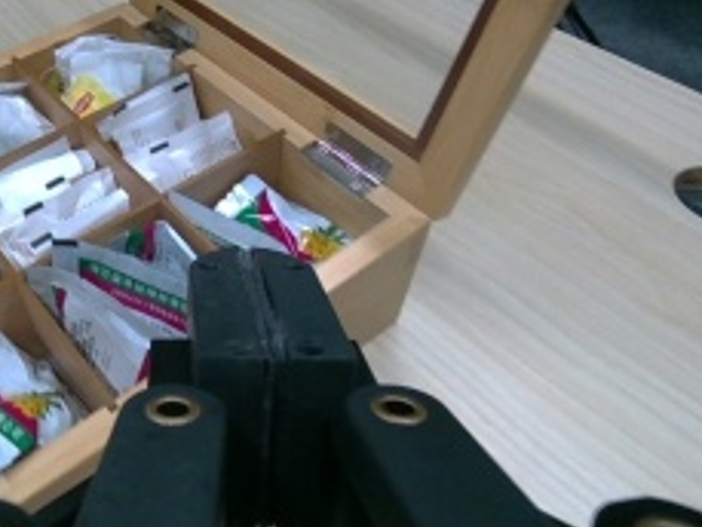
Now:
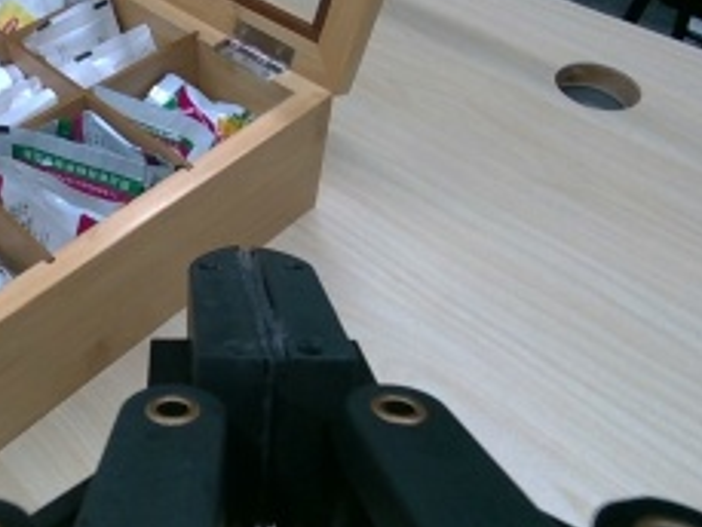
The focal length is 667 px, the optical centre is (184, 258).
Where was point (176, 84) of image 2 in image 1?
[257, 186]
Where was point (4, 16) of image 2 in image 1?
[78, 91]
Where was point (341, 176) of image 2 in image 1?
[428, 287]
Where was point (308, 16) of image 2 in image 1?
[411, 131]
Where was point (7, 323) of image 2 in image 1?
[64, 479]
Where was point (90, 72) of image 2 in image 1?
[165, 165]
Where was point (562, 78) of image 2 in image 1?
[680, 181]
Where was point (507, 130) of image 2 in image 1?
[616, 244]
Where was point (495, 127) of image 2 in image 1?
[602, 239]
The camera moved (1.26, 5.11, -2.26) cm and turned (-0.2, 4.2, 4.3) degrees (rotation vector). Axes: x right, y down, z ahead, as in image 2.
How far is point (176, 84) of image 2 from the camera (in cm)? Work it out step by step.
Match in image 1: (257, 186)
Lens distortion: small
Corrected for the turn = (257, 186) rotated by (0.2, -4.2, -4.3) degrees = (202, 181)
Shift in y = 181 - 84 = 97 px
Pixels from centre = 181 - 258 = -77 px
Depth = (focal length · move down - pixels from centre · move ahead) / shift = (667 · 5.11 - (-77) · (-2.26)) / 97 = (3408.37 - 174.02) / 97 = 3234.35 / 97 = 33.3 cm
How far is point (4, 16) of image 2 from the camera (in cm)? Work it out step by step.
Match in image 1: (78, 91)
Lens distortion: small
Corrected for the turn = (78, 91) rotated by (0.2, -4.2, -4.3) degrees = (15, 96)
Shift in y = 96 - 16 = 80 px
Pixels from centre = 96 - 258 = -162 px
Depth = (focal length · move down - pixels from centre · move ahead) / shift = (667 · 5.11 - (-162) · (-2.26)) / 80 = (3408.37 - 366.12) / 80 = 3042.25 / 80 = 38.0 cm
